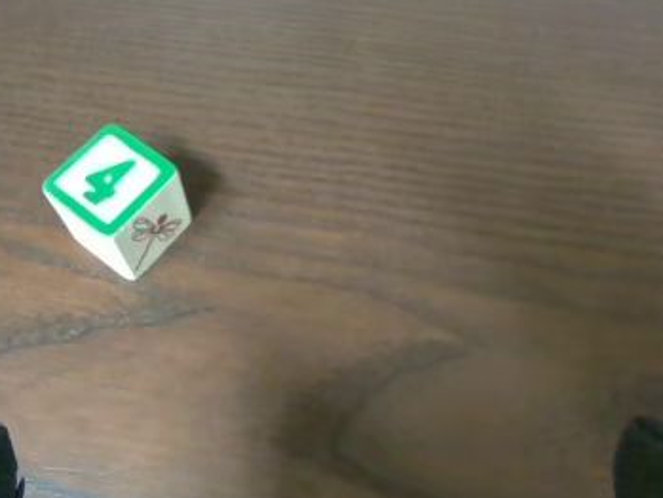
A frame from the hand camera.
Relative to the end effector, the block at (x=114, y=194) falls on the left.
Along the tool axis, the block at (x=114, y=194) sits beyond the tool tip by 9.4 centimeters.
